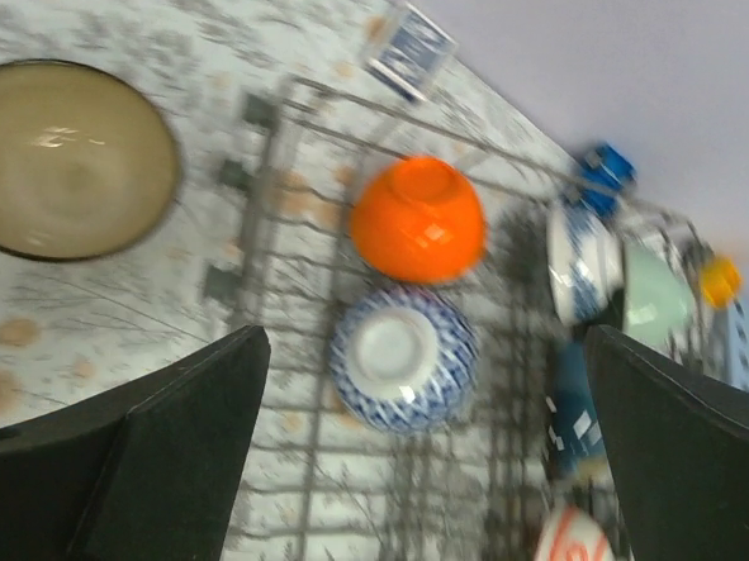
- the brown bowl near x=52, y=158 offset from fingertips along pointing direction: 7.7in
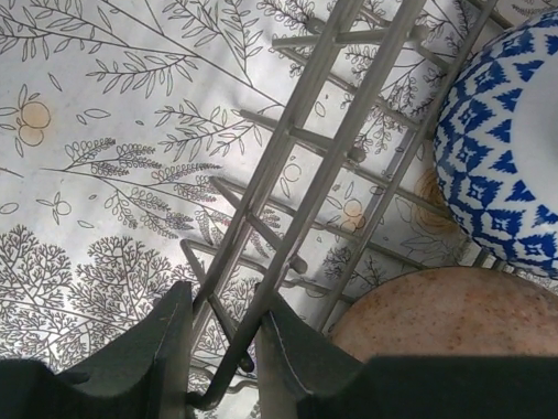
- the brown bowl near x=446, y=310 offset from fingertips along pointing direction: 0.5in
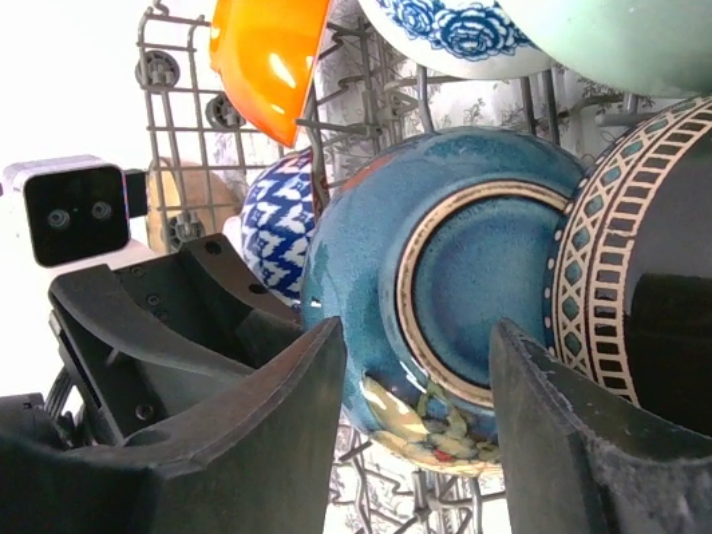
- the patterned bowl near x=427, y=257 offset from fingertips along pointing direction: 0.8in
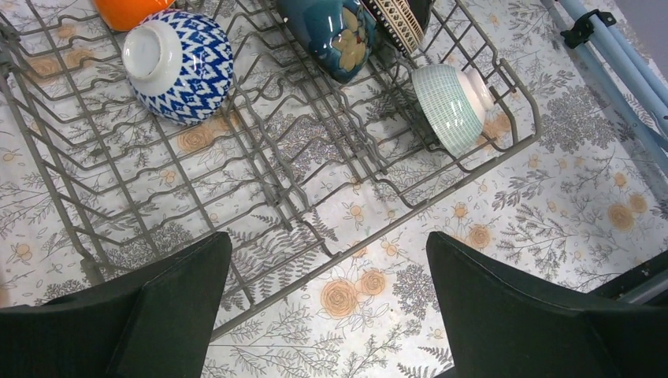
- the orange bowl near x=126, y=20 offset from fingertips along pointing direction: 10.9in
